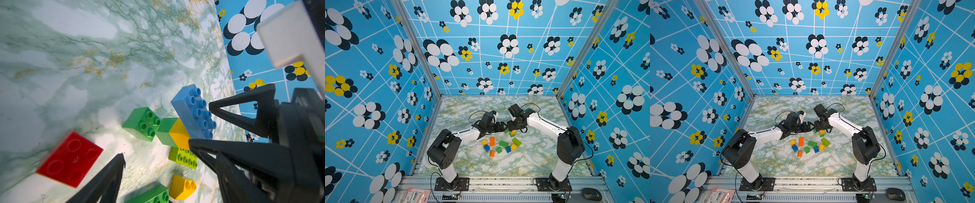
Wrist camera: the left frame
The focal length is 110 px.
Measured left/right from the fingertips, the green square brick at 142,123 sits 31 mm left.
In the left-right direction, the yellow brick at 179,135 is displaced from the claw by 17 mm right.
The camera is separated from the yellow brick at 179,135 by 157 mm.
